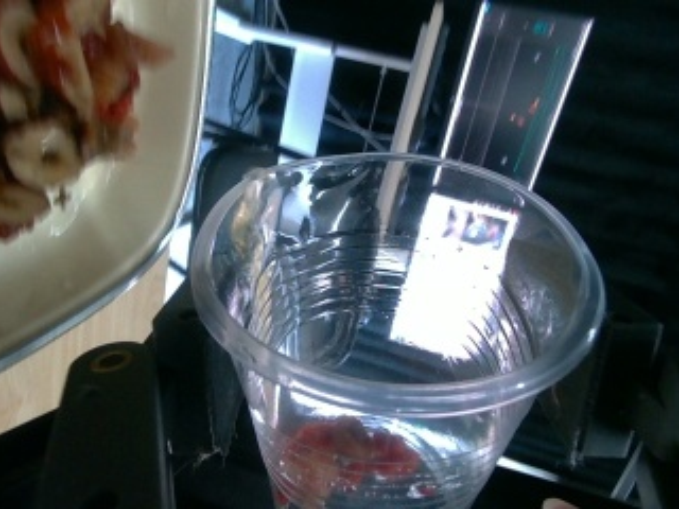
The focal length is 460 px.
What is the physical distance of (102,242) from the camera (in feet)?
0.506

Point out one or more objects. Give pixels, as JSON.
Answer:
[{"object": "clear plastic cup", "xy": [395, 327]}]

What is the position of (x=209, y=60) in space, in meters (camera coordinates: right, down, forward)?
(-0.047, -0.070, 0.164)

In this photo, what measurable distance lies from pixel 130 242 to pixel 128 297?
0.270 m

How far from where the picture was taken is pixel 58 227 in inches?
5.81

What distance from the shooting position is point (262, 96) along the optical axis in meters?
2.054

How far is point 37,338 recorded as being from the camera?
119mm

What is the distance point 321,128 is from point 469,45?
2.011 ft

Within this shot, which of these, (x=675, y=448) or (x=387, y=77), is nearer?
(x=675, y=448)

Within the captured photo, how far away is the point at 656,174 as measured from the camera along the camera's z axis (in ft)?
6.197

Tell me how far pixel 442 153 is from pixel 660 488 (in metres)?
1.754

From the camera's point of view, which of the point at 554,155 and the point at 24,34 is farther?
the point at 554,155

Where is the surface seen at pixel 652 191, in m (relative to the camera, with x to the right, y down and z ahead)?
(1.298, -0.259, 1.915)

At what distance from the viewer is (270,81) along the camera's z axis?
198.2cm

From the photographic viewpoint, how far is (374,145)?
1.910 m

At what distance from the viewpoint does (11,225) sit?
111 mm

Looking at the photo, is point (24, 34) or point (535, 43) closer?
point (24, 34)

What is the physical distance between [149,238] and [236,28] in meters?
1.689
